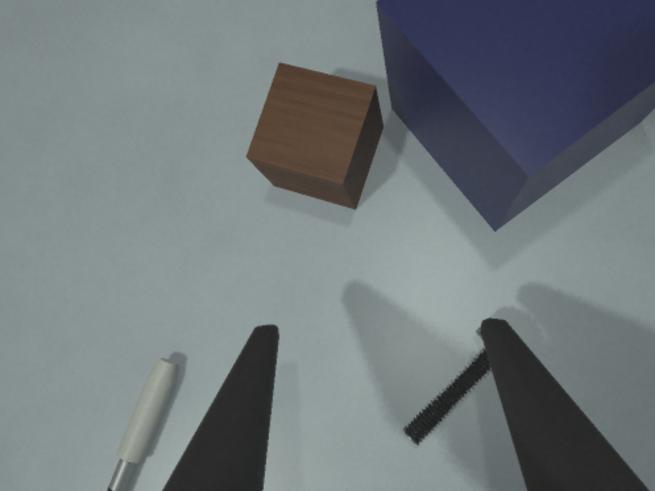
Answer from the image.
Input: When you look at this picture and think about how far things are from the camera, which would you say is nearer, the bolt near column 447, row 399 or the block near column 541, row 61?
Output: block
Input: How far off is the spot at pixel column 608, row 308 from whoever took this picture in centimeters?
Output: 18.9
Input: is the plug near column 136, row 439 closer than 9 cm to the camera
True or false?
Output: False
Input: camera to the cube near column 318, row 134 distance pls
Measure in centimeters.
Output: 18.3
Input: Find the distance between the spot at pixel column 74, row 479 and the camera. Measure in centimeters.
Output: 21.3
